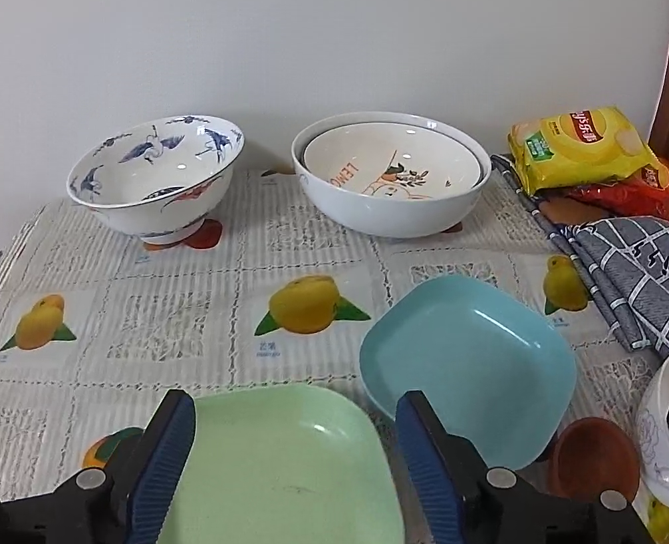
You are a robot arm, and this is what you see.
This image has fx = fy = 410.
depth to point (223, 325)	31 cm
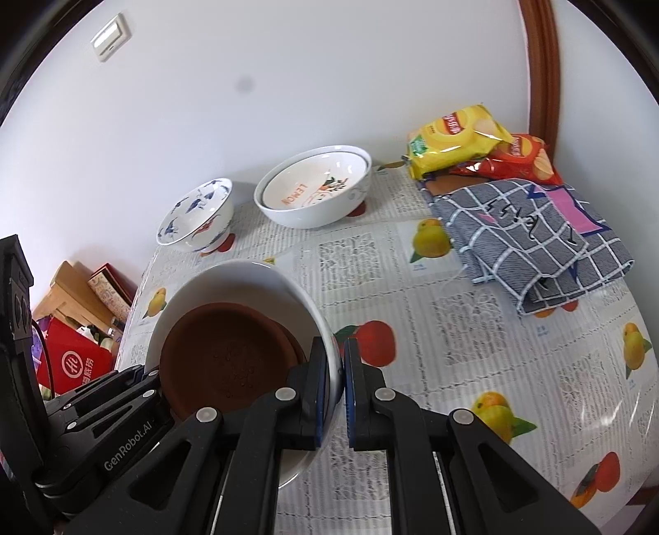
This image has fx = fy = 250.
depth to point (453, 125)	32 cm
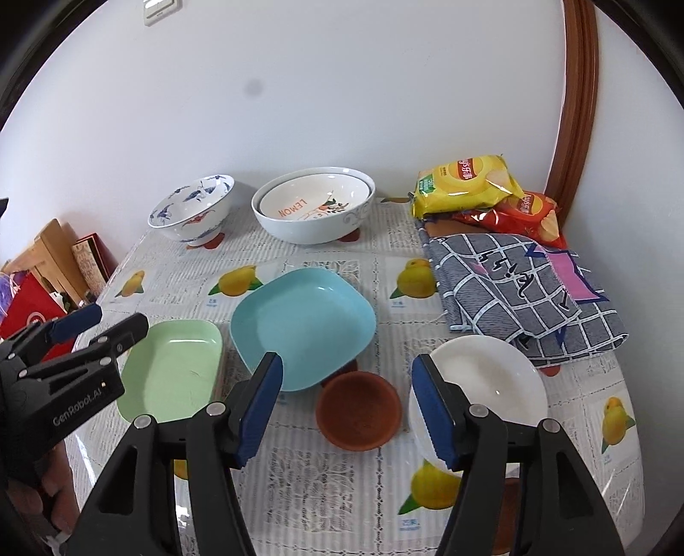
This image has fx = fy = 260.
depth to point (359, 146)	44 cm
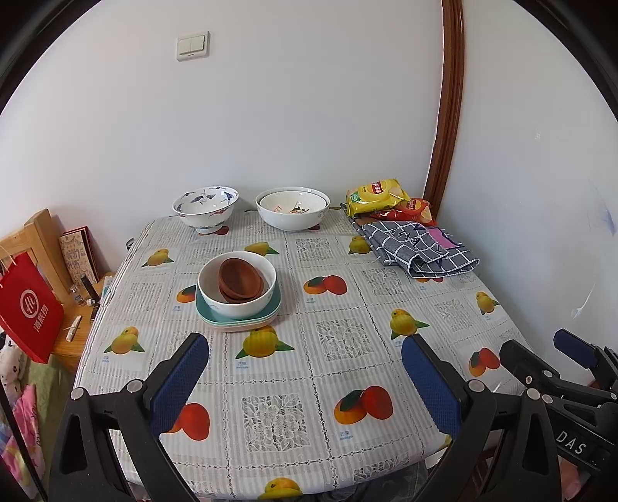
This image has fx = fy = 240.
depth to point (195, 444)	21 cm
